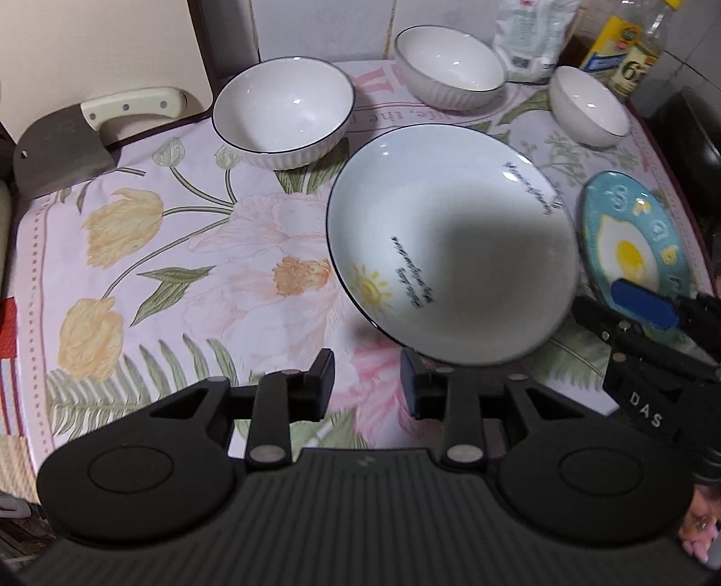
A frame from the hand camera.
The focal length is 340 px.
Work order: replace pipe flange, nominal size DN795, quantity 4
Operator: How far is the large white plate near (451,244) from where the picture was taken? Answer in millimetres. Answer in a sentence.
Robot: Judging by eye, the large white plate near (451,244) is 256 mm from the camera.
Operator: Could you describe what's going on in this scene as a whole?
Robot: A black gripper with open jaws is seen over a table covered with a floral cloth. Laid out on it are white dishes with dark rims, a teal dish with a fried egg design, and a cleaver with a pale handle. A tiled wall and some bottles can be seen at the back.
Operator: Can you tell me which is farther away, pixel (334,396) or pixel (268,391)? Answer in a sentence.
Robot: Of pixel (334,396) and pixel (268,391), the one farther from the camera is pixel (334,396).
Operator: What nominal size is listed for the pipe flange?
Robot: The pipe flange's nominal size is listed as DN795.
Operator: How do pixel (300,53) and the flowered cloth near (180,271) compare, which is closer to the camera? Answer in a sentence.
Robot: Checking pixel (300,53) against the flowered cloth near (180,271), the one with less depth is the flowered cloth near (180,271).
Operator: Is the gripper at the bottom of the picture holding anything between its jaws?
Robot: No, nothing
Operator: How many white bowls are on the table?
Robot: Three bowls
